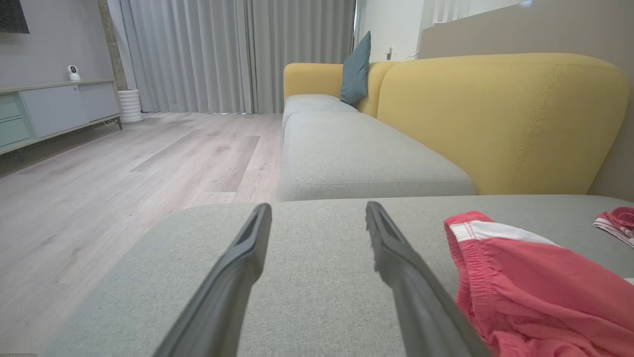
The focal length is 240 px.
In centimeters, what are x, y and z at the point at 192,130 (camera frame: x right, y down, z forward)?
(-131.0, -61.9, 253.3)

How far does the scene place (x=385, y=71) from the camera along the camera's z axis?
1.596 meters

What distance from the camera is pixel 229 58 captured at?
3286 millimetres

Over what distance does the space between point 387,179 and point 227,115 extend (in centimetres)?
328.1

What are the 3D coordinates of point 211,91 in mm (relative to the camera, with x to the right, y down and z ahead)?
(-1521, -1406, 3444)

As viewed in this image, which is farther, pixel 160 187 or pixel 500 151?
pixel 160 187

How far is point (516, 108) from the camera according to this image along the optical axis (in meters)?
0.611

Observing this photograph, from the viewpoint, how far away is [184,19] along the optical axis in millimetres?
3043

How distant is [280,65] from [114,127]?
2186 mm

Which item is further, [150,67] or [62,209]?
[150,67]

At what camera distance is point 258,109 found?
11.906 feet

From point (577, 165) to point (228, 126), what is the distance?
2.826 meters

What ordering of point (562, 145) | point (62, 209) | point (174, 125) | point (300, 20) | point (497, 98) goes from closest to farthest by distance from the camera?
point (562, 145) → point (497, 98) → point (62, 209) → point (174, 125) → point (300, 20)

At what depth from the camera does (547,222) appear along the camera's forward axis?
0.396 m

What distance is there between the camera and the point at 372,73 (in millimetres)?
1729

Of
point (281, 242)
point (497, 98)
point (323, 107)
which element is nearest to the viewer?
point (281, 242)

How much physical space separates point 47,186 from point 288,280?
1.800m

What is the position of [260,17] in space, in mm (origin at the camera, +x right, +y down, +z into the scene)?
(-744, -2275, 3136)

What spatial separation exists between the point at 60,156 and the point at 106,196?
101.2 centimetres

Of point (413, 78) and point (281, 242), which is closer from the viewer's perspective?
point (281, 242)

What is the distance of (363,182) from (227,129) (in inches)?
92.49

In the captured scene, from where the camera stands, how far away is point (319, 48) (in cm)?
337.5

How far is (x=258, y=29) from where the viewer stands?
3189 millimetres
